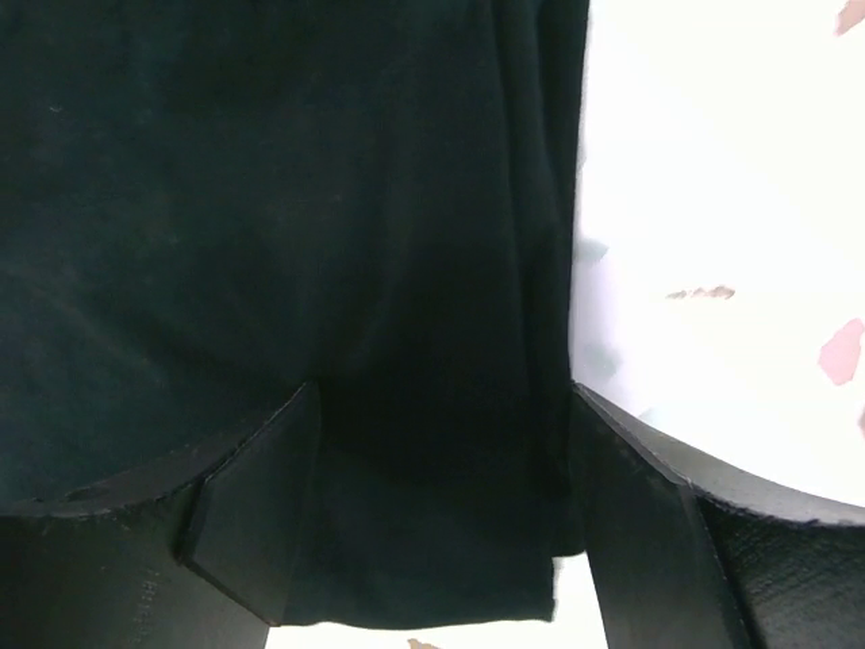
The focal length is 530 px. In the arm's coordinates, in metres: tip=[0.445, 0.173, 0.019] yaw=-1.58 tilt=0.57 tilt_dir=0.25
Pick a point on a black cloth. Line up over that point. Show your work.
Black cloth: pixel (262, 196)
Going straight down, the gripper lands at: (438, 396)
Offset right in the image ≈ -0.045 m
Offset up in the image ≈ 0.055 m
Image right, in the arm's axes = (cos(yaw), sin(yaw)) = (cos(-1.58), sin(-1.58)) = (-0.009, -1.000)
Image up, in the arm's axes = (-sin(yaw), cos(yaw)) = (1.000, -0.009)
Move = offset right × image right + offset up × image up = -0.045 × (-0.009, -1.000) + 0.055 × (1.000, -0.009) = (0.055, 0.045) m
Goal = tip + move = (0.445, 0.173) + (0.055, 0.045) = (0.500, 0.218) m
Length of the move = √(0.055² + 0.045²) = 0.071 m
Lined up before the move (within 0.02 m)? 0.071 ≥ 0.02, so no
